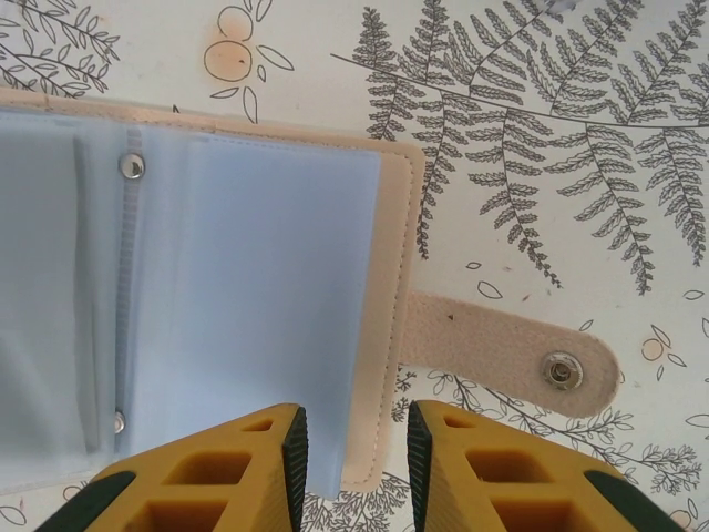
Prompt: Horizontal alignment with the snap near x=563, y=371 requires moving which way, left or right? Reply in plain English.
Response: Relative to the end effector, the snap near x=563, y=371 falls on the right.

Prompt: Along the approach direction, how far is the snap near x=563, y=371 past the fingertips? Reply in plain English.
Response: The forward offset of the snap near x=563, y=371 from the gripper's fingertips along the gripper's pointing direction is 3.8 cm.

